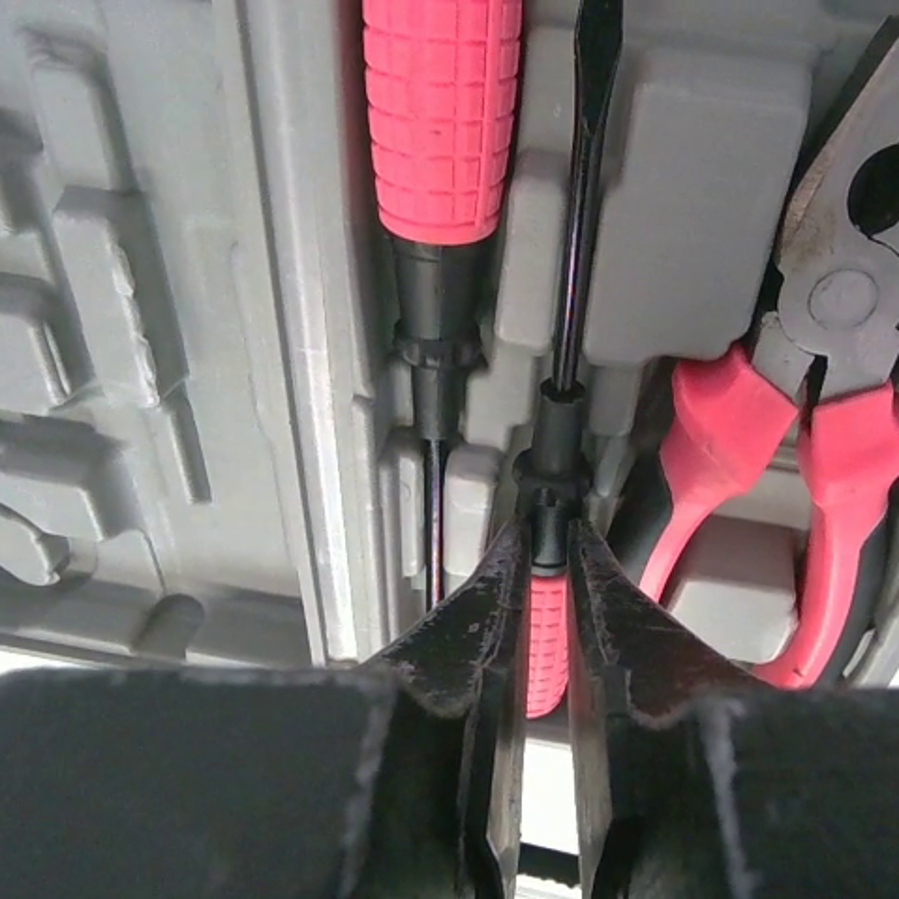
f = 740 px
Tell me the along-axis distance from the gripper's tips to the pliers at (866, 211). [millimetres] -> The pliers at (866, 211) is 14 millimetres ahead.
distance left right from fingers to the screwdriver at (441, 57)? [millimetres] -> Roughly 13 millimetres left.
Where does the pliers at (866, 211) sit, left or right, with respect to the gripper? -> I'd say right.
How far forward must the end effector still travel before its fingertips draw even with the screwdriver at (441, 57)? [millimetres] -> Something like 22 millimetres.
